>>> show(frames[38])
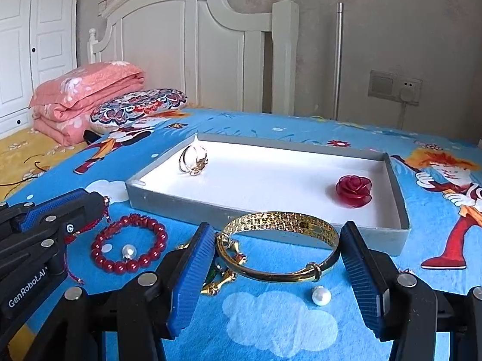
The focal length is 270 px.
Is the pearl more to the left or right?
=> right
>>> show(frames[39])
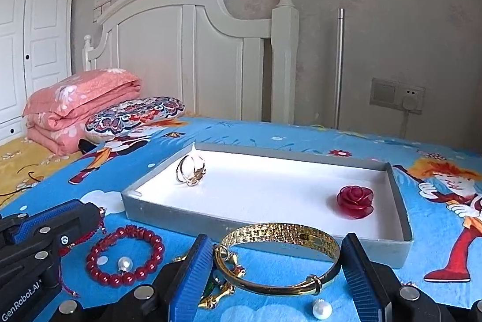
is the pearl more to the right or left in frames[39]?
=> right
